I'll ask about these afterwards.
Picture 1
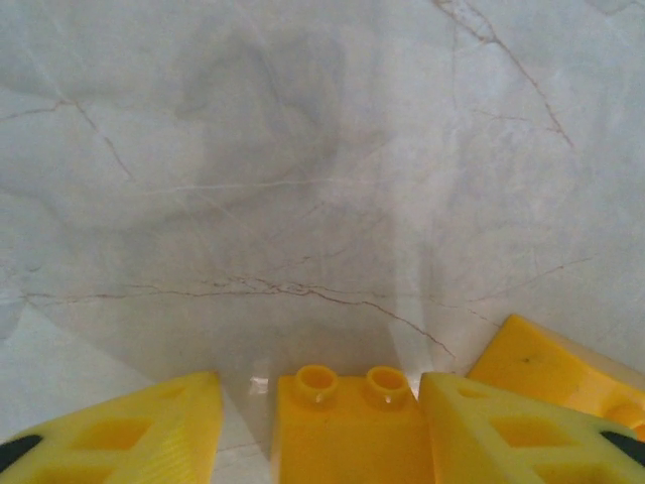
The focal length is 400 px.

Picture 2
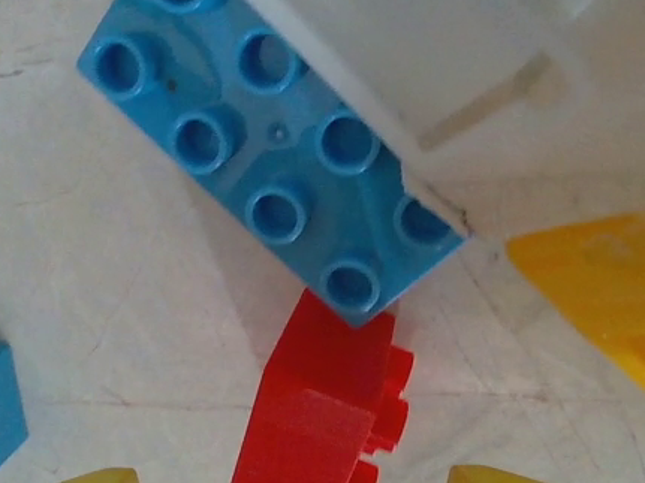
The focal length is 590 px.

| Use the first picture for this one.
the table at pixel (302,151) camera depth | 0.077 m |
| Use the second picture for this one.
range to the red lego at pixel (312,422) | 0.094 m |
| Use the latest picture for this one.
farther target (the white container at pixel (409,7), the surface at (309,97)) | the surface at (309,97) |
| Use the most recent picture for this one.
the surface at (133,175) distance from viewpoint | 0.119 m |
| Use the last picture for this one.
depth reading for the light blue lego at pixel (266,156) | 0.090 m |
